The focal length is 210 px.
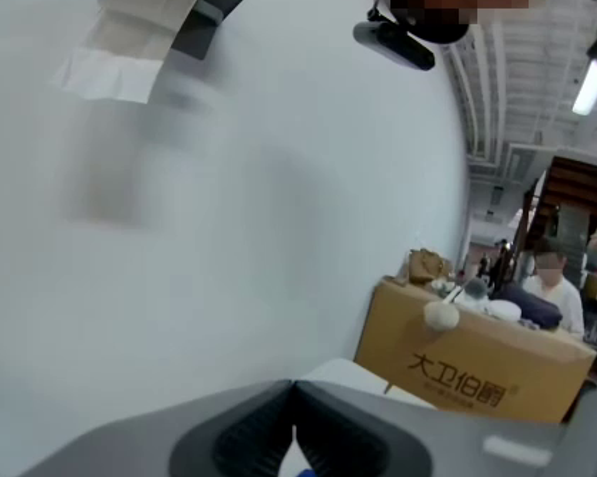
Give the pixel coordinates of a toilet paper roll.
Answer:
[144, 9]

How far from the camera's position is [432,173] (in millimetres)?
1263

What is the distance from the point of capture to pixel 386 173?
75.9cm

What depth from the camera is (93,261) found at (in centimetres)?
20.5

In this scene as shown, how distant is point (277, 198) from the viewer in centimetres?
41.9

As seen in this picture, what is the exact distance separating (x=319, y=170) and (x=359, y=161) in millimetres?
188

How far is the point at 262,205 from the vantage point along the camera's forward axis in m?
0.397

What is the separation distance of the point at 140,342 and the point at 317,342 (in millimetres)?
486

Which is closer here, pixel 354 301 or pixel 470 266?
pixel 354 301

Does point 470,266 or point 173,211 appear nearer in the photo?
point 173,211

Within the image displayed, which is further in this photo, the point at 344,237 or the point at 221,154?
the point at 344,237

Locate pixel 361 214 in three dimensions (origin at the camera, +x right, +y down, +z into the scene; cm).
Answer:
(19.4, -7.8, 66.1)

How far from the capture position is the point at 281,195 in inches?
16.78

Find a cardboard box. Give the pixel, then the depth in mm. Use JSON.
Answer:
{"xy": [476, 355], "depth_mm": 522}

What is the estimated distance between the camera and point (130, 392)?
232 millimetres

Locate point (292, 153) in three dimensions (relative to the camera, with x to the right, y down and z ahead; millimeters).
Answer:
(-10, -175, 432)

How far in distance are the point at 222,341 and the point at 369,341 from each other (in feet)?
2.173

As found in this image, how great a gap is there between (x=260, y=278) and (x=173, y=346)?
0.204 metres

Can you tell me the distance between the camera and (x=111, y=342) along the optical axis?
0.220 meters
